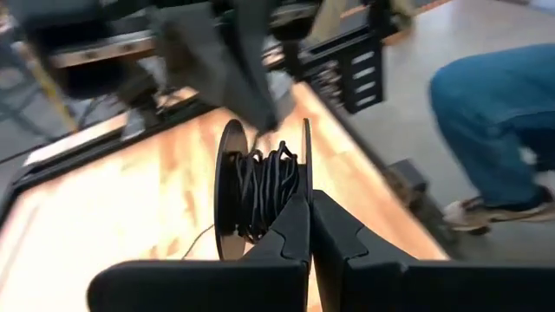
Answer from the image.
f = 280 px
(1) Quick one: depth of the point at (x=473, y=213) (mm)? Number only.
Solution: 911
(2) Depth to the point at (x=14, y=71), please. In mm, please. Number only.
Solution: 2551
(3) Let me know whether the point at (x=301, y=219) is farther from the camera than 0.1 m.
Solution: no
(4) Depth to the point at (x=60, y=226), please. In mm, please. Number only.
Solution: 543
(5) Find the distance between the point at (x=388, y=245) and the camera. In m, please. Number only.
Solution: 0.066
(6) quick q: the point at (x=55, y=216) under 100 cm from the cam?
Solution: yes
